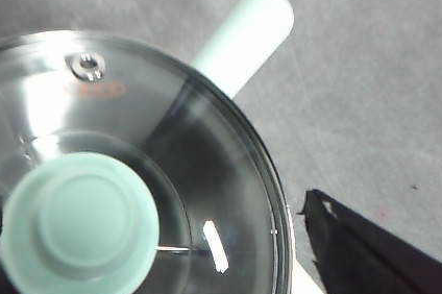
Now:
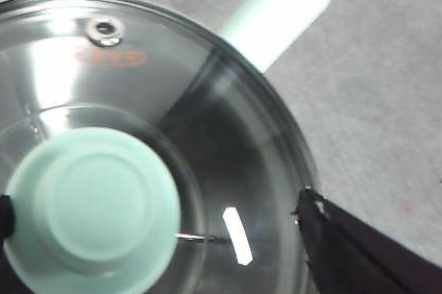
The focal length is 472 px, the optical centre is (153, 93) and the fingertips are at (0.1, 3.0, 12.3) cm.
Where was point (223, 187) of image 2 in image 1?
[203, 202]
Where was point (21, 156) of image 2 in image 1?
[15, 182]
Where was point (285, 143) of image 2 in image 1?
[254, 161]
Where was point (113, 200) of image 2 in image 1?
[100, 216]
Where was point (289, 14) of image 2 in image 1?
[256, 41]
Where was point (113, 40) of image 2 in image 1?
[96, 74]
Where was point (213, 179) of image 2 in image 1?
[194, 195]
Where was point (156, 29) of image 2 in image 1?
[136, 63]
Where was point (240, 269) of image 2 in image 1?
[220, 278]
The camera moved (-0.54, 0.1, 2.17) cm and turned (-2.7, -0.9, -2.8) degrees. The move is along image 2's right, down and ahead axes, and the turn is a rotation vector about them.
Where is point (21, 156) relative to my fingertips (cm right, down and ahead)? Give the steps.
Match in image 1: (15, 182)
Lens distortion: small
Without the rotation = (15, 182) rotated by (2.7, 0.9, 2.8) degrees = (20, 152)
Shift in y = 152 - 156 = -4 px, too small to triangulate
Depth by eye: about 17.1 cm
Right of the camera = (x - centre x) * depth / focal length = (21 - 153) * 17.1 / 472 = -4.8 cm
Down from the camera = (y - centre y) * depth / focal length = (156 - 93) * 17.1 / 472 = 2.3 cm
Offset = (right, down, depth) - fingertips = (-4.8, 2.3, 17.1) - (0.1, 3.0, 12.3) = (-4.9, -0.7, 4.8) cm
Is that point where the fingertips would close? no
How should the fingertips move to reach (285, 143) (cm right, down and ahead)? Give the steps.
Match in image 1: (254, 161)
Lens distortion: small
Without the rotation = (254, 161) rotated by (2.7, 0.9, 2.8) degrees = (258, 144)
Shift in x = 258 - 285 = -27 px
Pixels from centre = 258 - 153 = 105 px
Depth = (focal length * move right - pixels from centre * move ahead) / shift = (472 * (-0.54) - 105 * 2.17) / (-27) = (-254.88 - 227.85) / (-27) = -482.73 / (-27) = 17.9 cm
Right of the camera = (x - centre x) * depth / focal length = (285 - 153) * 17.9 / 472 = 5.0 cm
Down from the camera = (y - centre y) * depth / focal length = (143 - 93) * 17.9 / 472 = 1.9 cm
Offset = (right, down, depth) - fingertips = (5.0, 1.9, 17.9) - (0.1, 3.0, 12.3) = (4.9, -1.1, 5.6) cm
Is that point where the fingertips would close? no
